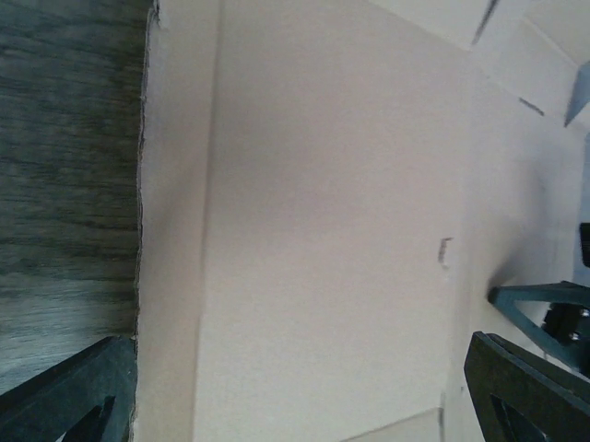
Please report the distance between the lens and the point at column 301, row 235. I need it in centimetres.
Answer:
19 centimeters
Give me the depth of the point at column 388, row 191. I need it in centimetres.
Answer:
23 centimeters
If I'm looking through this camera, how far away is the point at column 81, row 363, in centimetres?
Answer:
7 centimeters
